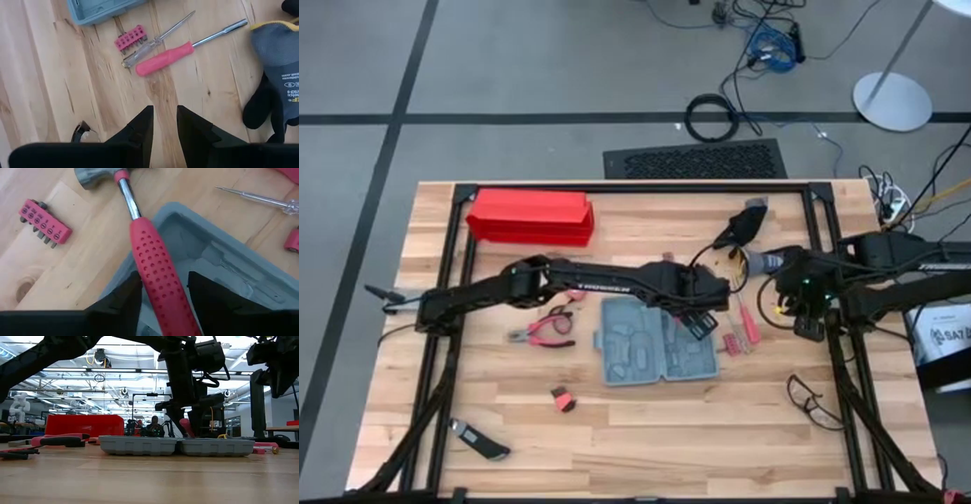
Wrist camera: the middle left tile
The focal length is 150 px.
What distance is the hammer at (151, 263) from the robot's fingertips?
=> Roughly 0.020 m.
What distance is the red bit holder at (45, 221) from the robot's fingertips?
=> Roughly 0.123 m.
